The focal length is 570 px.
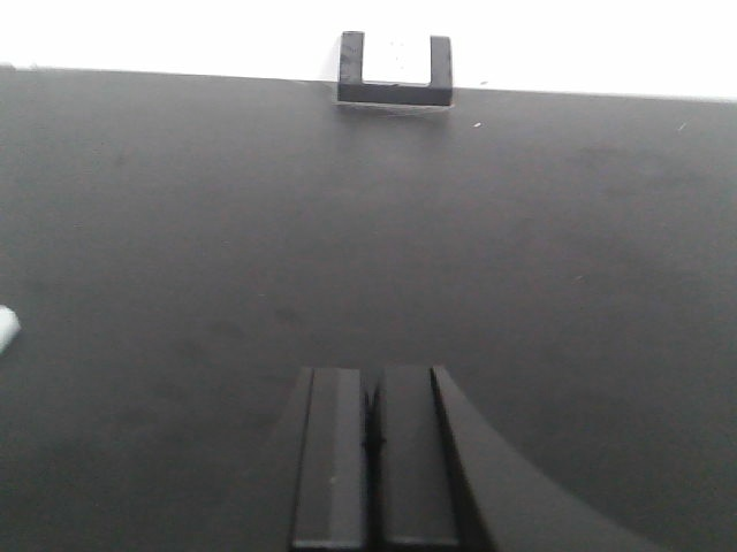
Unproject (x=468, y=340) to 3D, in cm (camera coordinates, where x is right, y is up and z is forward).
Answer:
(6.2, -5.3, 36.1)

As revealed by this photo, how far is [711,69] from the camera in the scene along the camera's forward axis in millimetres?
808

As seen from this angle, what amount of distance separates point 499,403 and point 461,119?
46.5 centimetres

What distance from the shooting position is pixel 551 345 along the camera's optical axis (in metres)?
0.36

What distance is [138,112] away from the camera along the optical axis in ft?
2.18

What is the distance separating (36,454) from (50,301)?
124 millimetres

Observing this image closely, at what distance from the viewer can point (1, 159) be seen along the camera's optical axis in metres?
0.54

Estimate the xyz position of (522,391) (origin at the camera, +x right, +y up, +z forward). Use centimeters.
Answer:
(8.7, -7.7, 32.7)

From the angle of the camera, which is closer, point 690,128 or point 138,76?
point 690,128

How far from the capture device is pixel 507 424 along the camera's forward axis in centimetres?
30.6

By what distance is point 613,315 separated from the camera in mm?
392

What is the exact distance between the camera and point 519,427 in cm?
30.6

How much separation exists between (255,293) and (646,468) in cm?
25.2

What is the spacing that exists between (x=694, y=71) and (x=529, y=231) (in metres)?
0.52

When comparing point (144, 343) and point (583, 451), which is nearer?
point (583, 451)

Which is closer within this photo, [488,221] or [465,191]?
[488,221]

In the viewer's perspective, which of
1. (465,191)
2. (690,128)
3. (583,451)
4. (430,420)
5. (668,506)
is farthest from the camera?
(690,128)

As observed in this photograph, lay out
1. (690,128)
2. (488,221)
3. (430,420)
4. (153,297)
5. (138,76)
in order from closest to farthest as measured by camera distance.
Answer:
1. (430,420)
2. (153,297)
3. (488,221)
4. (690,128)
5. (138,76)

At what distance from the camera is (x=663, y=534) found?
0.26 m

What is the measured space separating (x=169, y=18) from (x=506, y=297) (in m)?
0.62

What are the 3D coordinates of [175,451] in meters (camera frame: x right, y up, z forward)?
(-0.095, -0.095, 0.280)

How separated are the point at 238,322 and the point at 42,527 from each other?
5.91 inches

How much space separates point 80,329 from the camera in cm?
34.8
